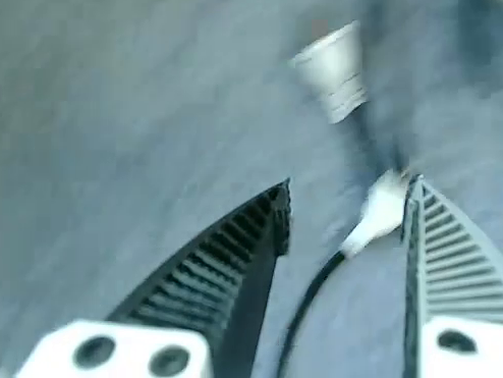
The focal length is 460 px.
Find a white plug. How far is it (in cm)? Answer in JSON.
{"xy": [378, 213], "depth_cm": 25.4}
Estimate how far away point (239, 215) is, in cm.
11.6
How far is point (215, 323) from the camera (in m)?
0.09
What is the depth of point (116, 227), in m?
0.29
